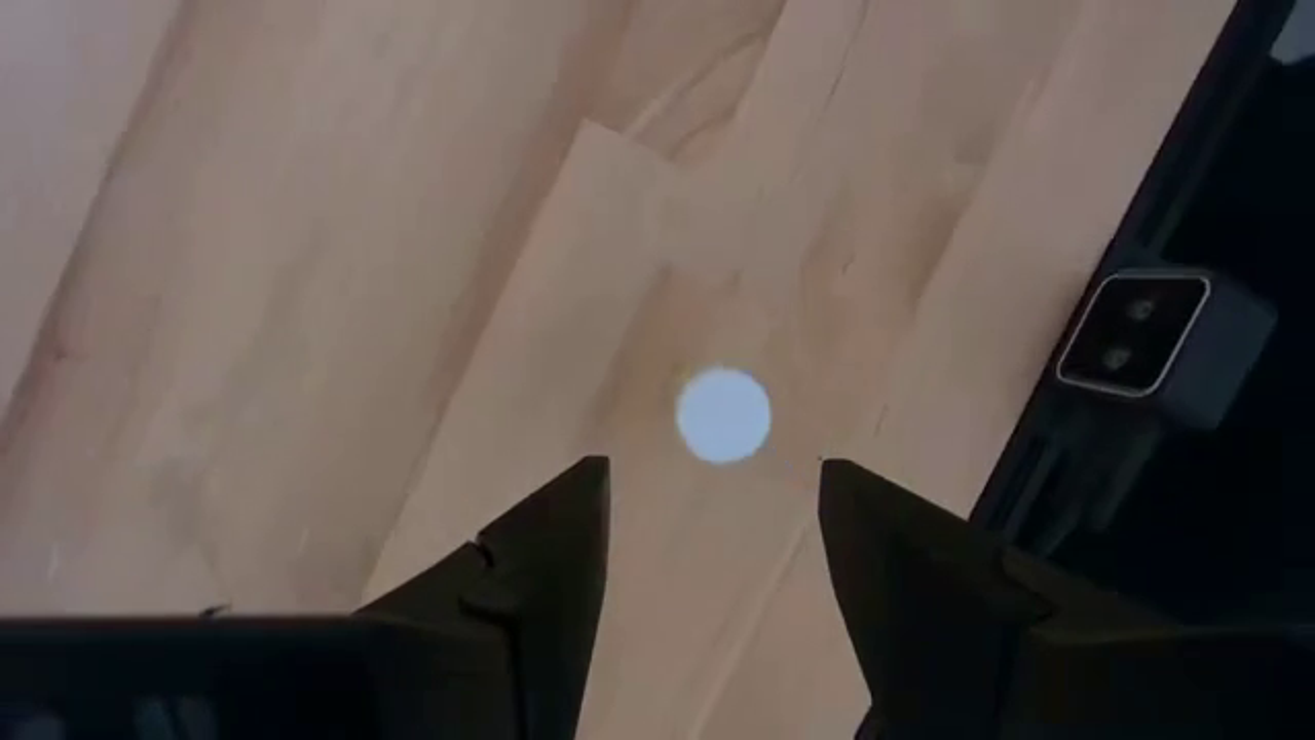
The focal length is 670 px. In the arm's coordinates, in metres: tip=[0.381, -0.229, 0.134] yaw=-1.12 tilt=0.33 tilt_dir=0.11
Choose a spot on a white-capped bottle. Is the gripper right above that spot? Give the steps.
White-capped bottle: pixel (724, 418)
Going straight down, the gripper lands at: (649, 414)
Gap right in the picture: about 0.016 m
Gap up in the picture: about 0.005 m
Picture right, in the arm's axes = (cos(yaw), sin(yaw)) = (cos(-1.12), sin(-1.12)) = (0.436, -0.900)
Picture up, in the arm's axes = (-sin(yaw), cos(yaw)) = (0.900, 0.436)
Move = gap right * picture right + gap up * picture up = 0.016 * (0.436, -0.900) + 0.005 * (0.900, 0.436) = (0.011, -0.012) m
Goal = tip + move = (0.381, -0.229) + (0.011, -0.012) = (0.392, -0.241) m
Length of the move = sqrt(0.011^2 + (-0.012)^2) = 0.016 m
Lined up (within 0.02 m)? 0.016 < 0.02, so yes
